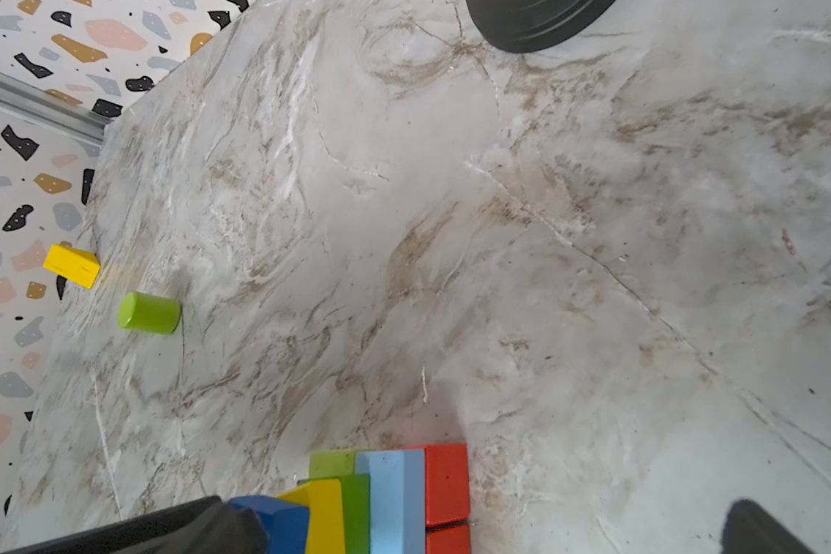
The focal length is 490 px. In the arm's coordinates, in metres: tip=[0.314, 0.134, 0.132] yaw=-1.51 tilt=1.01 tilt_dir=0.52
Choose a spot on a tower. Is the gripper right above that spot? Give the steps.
Tower: pixel (400, 542)
Where the gripper would land: (662, 497)
Error right in the picture: about -0.088 m
Error up in the picture: about -0.015 m
Picture right, in the arm's axes = (cos(yaw), sin(yaw)) = (cos(-1.51), sin(-1.51)) = (0.061, -0.998)
Picture up, in the arm's axes = (-sin(yaw), cos(yaw)) = (0.998, 0.061)
Move = error right * picture right + error up * picture up = -0.088 * (0.061, -0.998) + (-0.015) * (0.998, 0.061) = (-0.020, 0.087) m
Target = tip + move = (0.314, 0.134) + (-0.020, 0.087) = (0.294, 0.221) m
Distance to move = sqrt((-0.020)^2 + 0.087^2) = 0.089 m
Lined up (within 0.02 m)? 0.089 >= 0.02, so no
